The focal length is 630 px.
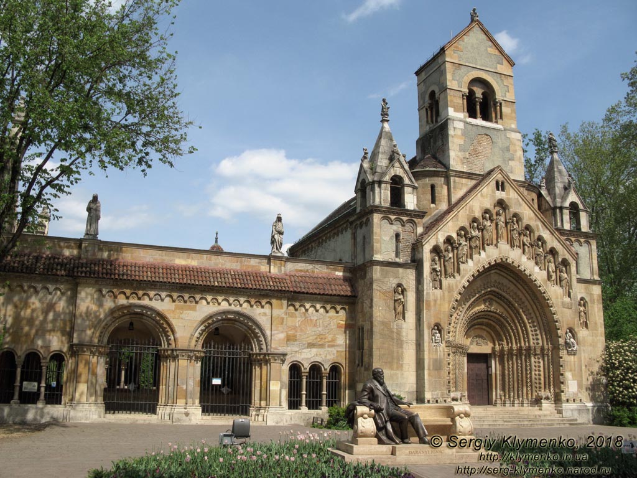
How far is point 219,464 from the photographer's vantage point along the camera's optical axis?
1224 centimetres

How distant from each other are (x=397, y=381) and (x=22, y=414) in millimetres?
14998

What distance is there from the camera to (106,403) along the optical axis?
91.2 feet

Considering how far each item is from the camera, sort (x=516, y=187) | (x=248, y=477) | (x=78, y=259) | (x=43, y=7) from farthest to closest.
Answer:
(x=516, y=187) → (x=78, y=259) → (x=43, y=7) → (x=248, y=477)

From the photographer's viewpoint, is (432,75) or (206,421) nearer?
(206,421)

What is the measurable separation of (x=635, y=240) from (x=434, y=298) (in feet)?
64.4

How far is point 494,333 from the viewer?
31.4m

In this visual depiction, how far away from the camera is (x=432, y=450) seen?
14.7 m

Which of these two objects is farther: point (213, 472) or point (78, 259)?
point (78, 259)

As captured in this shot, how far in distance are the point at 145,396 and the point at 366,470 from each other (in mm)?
21814

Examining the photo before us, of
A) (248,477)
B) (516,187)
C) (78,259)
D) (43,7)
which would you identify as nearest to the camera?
(248,477)

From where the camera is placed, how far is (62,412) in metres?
24.2

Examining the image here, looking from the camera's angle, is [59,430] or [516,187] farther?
[516,187]

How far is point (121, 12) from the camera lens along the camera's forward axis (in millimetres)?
22172

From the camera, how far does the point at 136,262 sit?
1064 inches

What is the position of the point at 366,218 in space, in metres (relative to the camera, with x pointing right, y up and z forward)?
(2.24, 0.95, 29.58)

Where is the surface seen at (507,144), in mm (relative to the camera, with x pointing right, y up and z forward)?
(10276, 5113, 34094)

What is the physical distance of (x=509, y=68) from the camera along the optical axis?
116 feet

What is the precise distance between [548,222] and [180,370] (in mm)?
19468

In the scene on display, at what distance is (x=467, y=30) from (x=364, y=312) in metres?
17.3

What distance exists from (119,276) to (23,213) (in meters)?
5.72

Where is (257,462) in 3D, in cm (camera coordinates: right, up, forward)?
(-122, -450, 1268)

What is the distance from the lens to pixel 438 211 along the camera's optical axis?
3138cm
